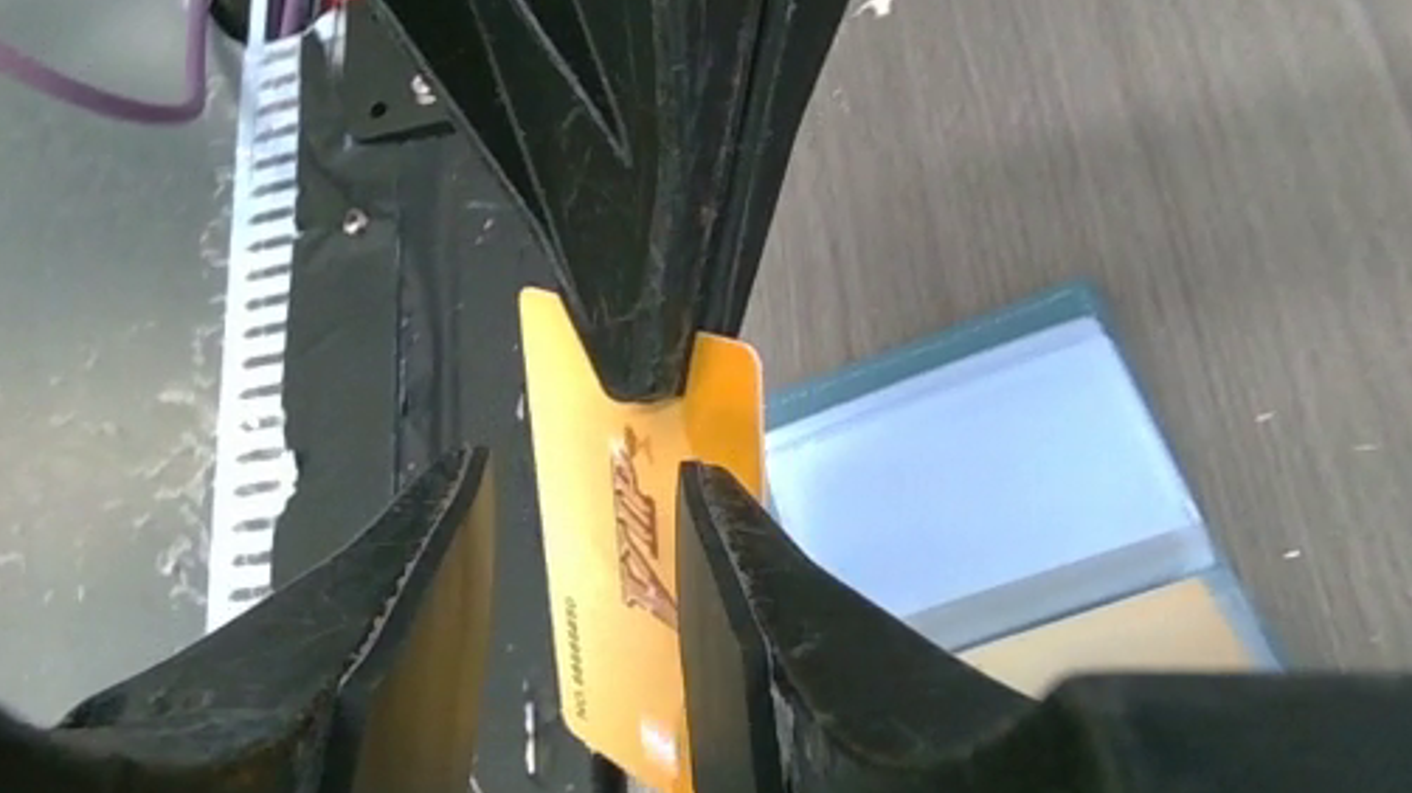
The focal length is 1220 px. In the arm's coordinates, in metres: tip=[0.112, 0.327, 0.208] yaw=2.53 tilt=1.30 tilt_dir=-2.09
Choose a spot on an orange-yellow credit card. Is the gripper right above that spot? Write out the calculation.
Orange-yellow credit card: pixel (611, 448)
Spot straight below the gripper: (812, 680)
Gap right in the image ≈ -0.005 m
Gap up in the image ≈ 0.015 m
Image right, in the arm's axes = (cos(yaw), sin(yaw)) = (cos(2.53), sin(2.53)) = (-0.819, 0.574)
Image up, in the arm's axes = (-sin(yaw), cos(yaw)) = (-0.574, -0.819)
Move = gap right × image right + gap up × image up = -0.005 × (-0.819, 0.574) + 0.015 × (-0.574, -0.819) = (-0.005, -0.015) m
Target = tip + move = (0.112, 0.327) + (-0.005, -0.015) = (0.107, 0.312) m
Distance to move = √((-0.005)² + (-0.015)²) = 0.016 m
Lined up (within 0.02 m)? 0.016 < 0.02, so yes
